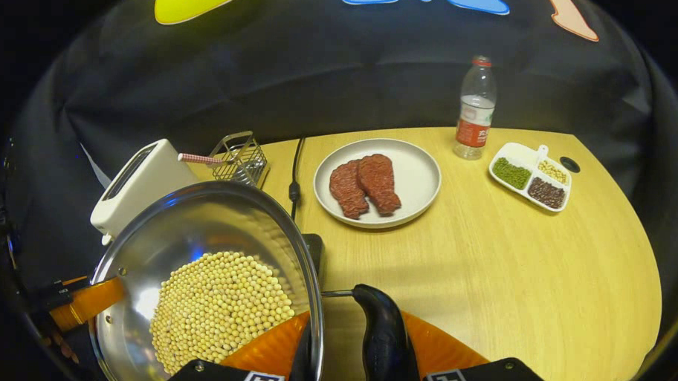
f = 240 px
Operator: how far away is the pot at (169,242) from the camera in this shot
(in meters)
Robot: 0.206 m
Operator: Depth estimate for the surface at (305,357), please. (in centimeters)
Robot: 7.9 cm
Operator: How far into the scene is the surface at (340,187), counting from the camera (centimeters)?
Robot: 37.9 cm
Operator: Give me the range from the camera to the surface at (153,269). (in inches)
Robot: 7.6 in
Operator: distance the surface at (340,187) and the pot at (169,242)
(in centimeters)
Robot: 26.4 cm
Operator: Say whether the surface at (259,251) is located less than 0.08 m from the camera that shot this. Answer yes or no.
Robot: No
